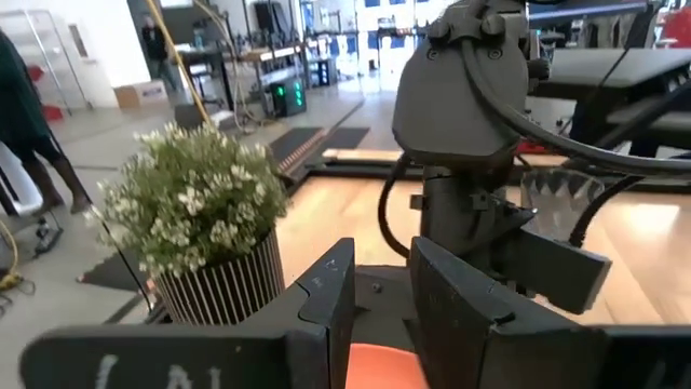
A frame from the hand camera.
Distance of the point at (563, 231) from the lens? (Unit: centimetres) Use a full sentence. The estimated depth of the point at (563, 231) from the camera is 41.1 centimetres.
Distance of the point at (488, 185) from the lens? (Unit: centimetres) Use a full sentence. The estimated depth of the point at (488, 185) from the camera is 22.4 centimetres.
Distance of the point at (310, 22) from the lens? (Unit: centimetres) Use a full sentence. The estimated depth of the point at (310, 22) from the camera is 488.2 centimetres.
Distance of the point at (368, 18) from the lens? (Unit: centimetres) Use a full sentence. The estimated depth of the point at (368, 18) from the camera is 488.0 centimetres.
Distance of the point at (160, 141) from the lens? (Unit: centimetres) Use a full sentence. The estimated depth of the point at (160, 141) from the camera is 31.1 centimetres.
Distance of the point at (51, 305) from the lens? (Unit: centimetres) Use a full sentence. The estimated depth of the point at (51, 305) from the camera is 182.4 centimetres.
